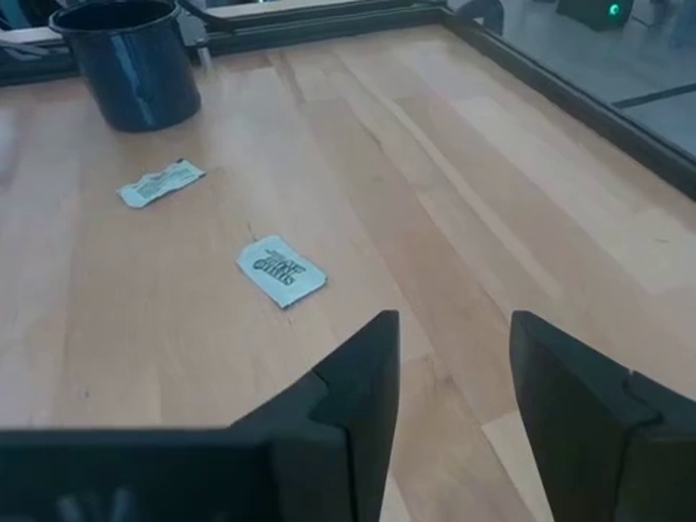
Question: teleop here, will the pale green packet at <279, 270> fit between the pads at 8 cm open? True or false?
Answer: true

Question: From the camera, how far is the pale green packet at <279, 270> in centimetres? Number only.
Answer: 30.6

